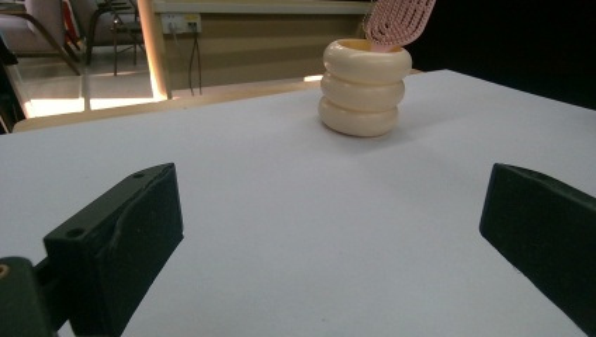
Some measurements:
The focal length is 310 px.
Operator: As seen in the photo, which lies farther from the camera: the spot at 52,218 or the spot at 177,91?
Robot: The spot at 177,91.
Operator: Where along the depth axis is the spot at 314,93, counting from the camera? A rough figure will do.
Robot: 0.51 m.
Operator: How far apart, point to point, are the spot at 30,146 and the spot at 52,218? A rough figure will do.
Robot: 0.14 m.
Operator: What is the distance between the camera and the spot at 30,146? A rough figure will do.
Robot: 0.31 m.
Operator: Let me know the depth of the spot at 464,292. A rough figure will do.
Robot: 0.19 m.
Operator: Depth of the spot at 359,226 from the viewer? A rough figure will do.
Robot: 0.24 m.
Operator: Find the distance between the spot at 49,75 and the camera. A rough figure will do.
Robot: 2.72 m.
